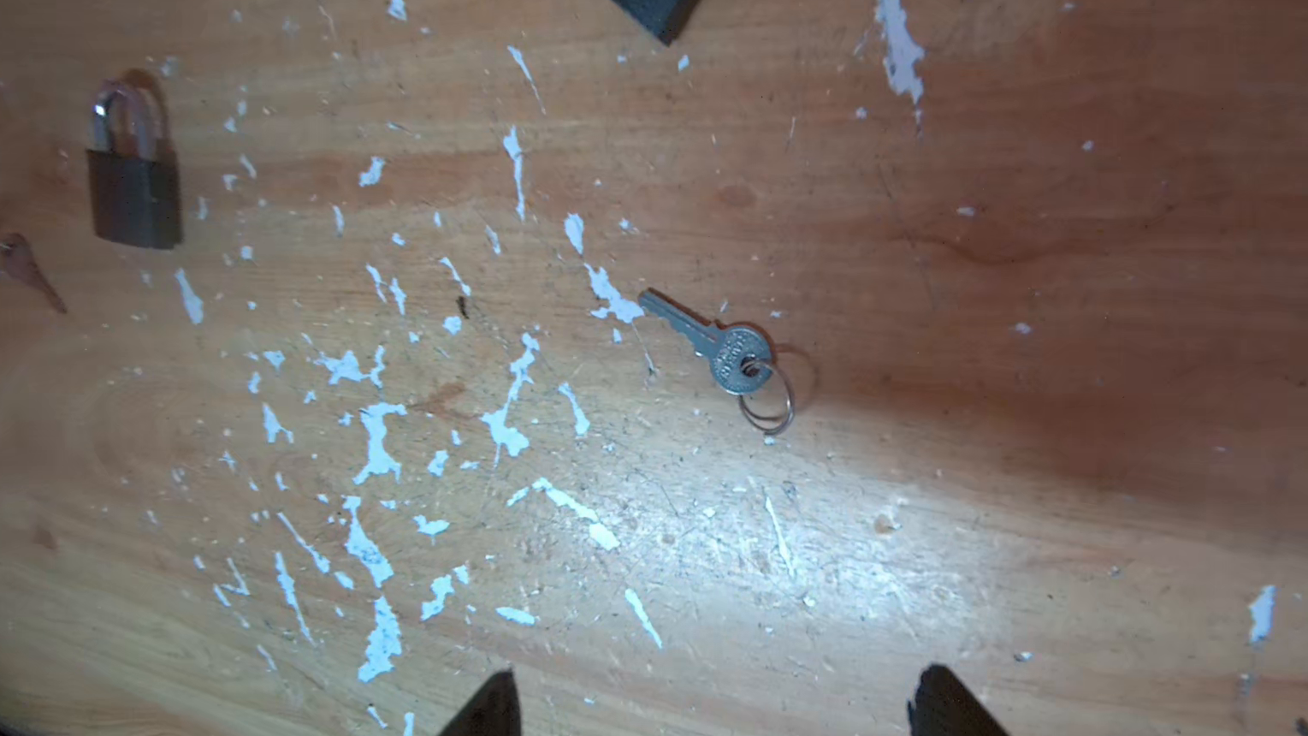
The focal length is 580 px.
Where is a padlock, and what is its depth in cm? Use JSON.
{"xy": [133, 195], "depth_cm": 19.9}
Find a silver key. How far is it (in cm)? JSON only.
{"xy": [737, 345], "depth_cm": 14.8}
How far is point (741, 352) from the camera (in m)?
0.149
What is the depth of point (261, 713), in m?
0.245
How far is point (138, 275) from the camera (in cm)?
22.2
